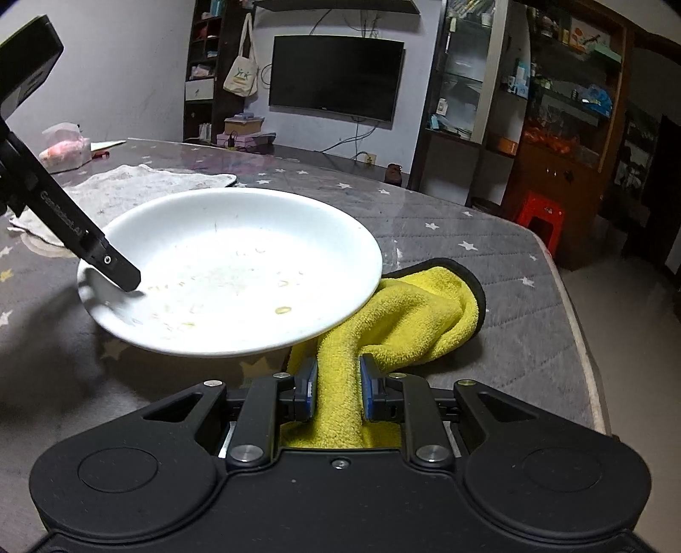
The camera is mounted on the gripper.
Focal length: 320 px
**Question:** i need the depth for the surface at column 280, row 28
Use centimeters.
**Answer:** ~192.1 centimeters

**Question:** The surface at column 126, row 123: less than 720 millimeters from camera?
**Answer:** no

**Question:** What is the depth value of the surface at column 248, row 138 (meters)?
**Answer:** ~2.201 meters

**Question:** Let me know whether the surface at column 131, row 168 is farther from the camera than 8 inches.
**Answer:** yes

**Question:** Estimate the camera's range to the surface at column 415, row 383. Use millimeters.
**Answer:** ~90 millimeters

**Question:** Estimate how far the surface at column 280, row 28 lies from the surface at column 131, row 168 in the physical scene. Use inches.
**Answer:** ~92.0 inches

